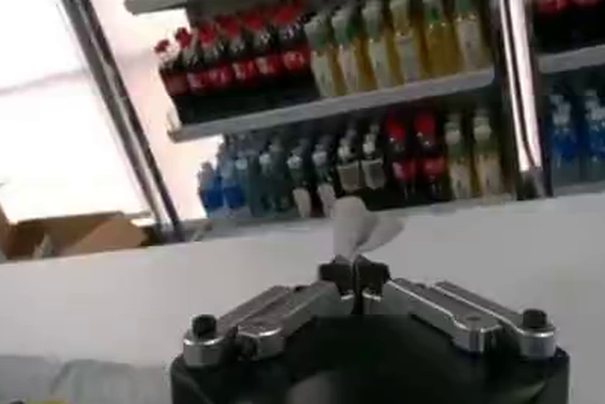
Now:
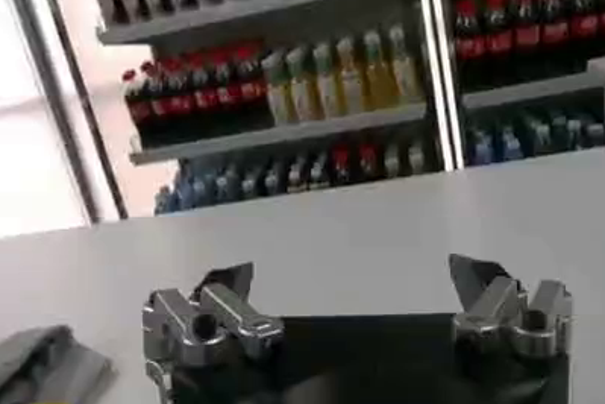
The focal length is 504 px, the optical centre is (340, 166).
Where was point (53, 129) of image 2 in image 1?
[98, 99]
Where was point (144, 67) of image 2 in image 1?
[178, 36]
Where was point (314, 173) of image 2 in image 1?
[366, 149]
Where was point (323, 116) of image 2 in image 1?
[375, 86]
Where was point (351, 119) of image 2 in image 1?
[406, 88]
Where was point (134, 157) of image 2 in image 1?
[172, 134]
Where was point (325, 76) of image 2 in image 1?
[376, 40]
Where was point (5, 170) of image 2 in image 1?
[56, 141]
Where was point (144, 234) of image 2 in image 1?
[162, 273]
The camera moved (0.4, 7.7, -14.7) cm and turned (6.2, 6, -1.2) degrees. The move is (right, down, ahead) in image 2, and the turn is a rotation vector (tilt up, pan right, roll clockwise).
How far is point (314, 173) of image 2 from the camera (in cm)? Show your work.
In image 1: (366, 149)
Lens distortion: small
Corrected for the turn = (366, 149) rotated by (-6.2, -6, 1.2) degrees = (313, 204)
Shift in y = 204 - 173 = 31 px
Pixels from centre = 204 - 166 = 38 px
Depth = (focal length · move down - pixels from centre · move ahead) / shift = (504 · 7.7 - 38 · (-14.7)) / 31 = (3880.8 - (-558.6)) / 31 = 4439.4 / 31 = 143.2 cm
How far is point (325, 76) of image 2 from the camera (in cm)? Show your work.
In image 1: (376, 40)
Lens distortion: small
Corrected for the turn = (376, 40) rotated by (-6.2, -6, 1.2) degrees = (325, 97)
Shift in y = 97 - 76 = 21 px
Pixels from centre = 97 - 166 = -69 px
Depth = (focal length · move down - pixels from centre · move ahead) / shift = (504 · 7.7 - (-69) · (-14.7)) / 21 = (3880.8 - 1014.3) / 21 = 2866.5 / 21 = 136.5 cm
